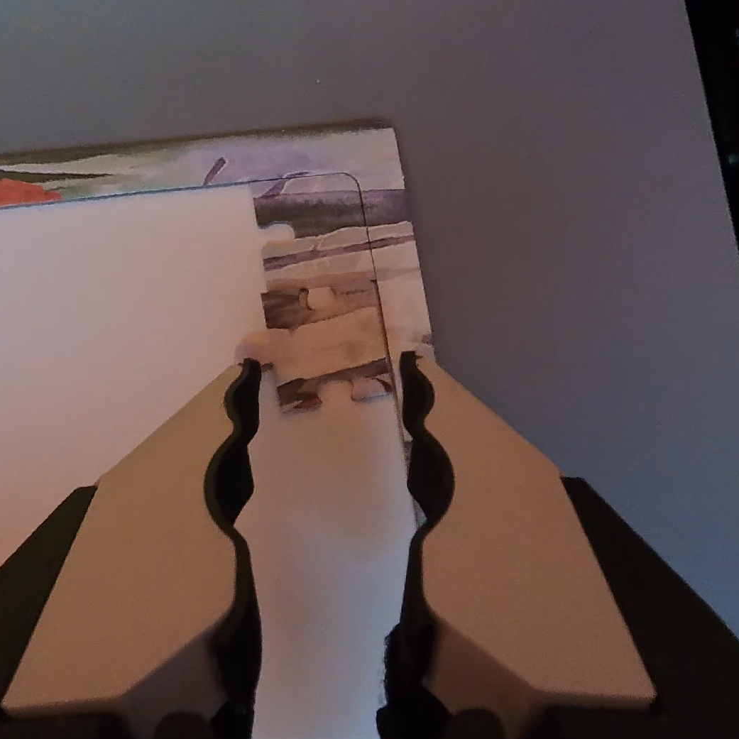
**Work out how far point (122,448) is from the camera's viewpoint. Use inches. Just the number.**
5.9

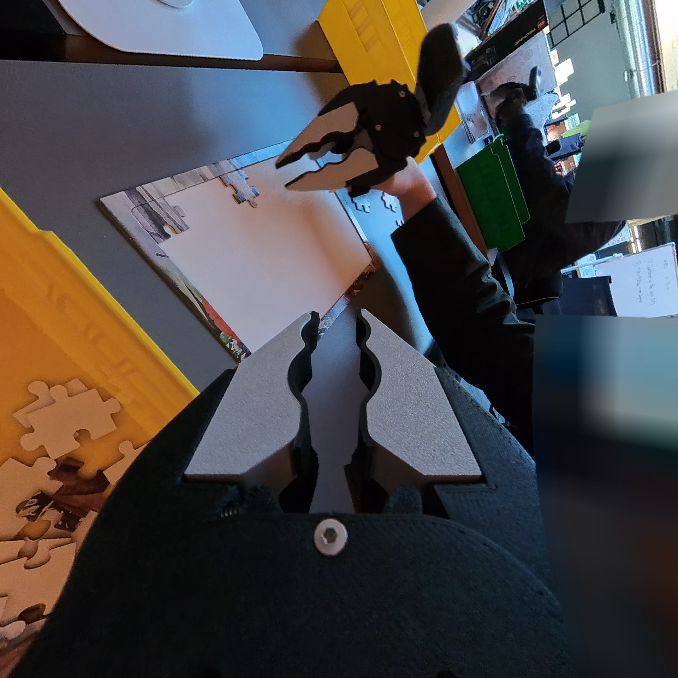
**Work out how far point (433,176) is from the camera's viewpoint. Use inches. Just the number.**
29.1

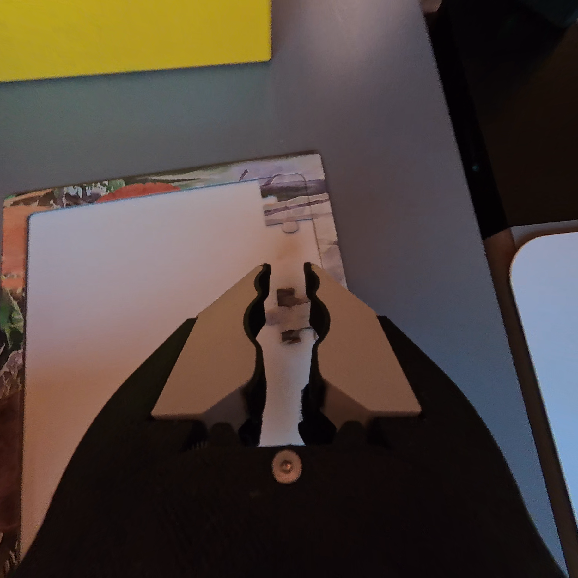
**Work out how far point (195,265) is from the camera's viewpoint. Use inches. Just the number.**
6.5

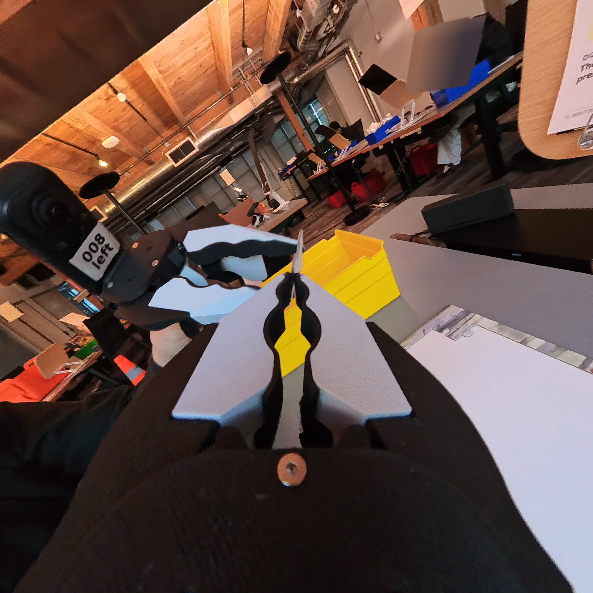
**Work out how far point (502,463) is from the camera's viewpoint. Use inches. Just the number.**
7.3

